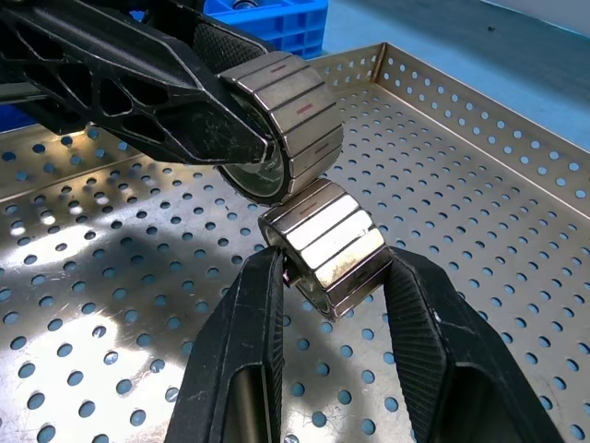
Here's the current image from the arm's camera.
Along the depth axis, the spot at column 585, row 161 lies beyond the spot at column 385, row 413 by four inches.
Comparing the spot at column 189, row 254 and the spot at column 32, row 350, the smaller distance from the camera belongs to the spot at column 32, row 350.
